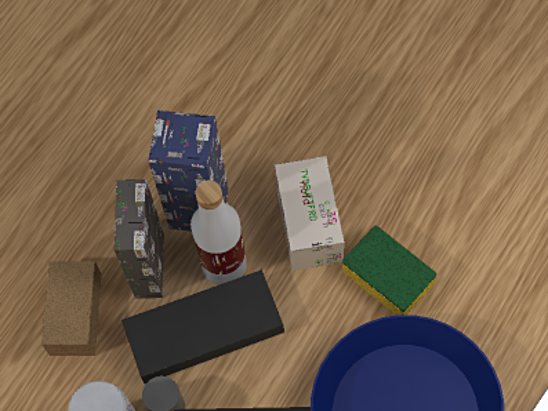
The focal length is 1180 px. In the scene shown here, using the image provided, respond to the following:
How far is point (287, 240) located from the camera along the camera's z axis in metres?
1.541

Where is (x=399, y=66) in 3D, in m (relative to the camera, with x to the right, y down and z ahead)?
(0.180, -0.199, 1.696)

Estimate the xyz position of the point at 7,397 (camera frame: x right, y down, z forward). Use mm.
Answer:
(-338, 245, 1520)

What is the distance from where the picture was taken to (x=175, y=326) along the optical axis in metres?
1.516

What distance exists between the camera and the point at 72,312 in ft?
4.957

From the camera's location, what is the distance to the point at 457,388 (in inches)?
58.92

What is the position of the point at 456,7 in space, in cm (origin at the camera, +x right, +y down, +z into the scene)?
(26.7, -29.0, 173.3)

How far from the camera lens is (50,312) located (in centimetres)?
151.2

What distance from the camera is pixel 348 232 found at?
1.594 metres

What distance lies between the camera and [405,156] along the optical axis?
1.637 metres

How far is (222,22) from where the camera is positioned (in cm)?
173.6

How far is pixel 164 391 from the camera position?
1454mm
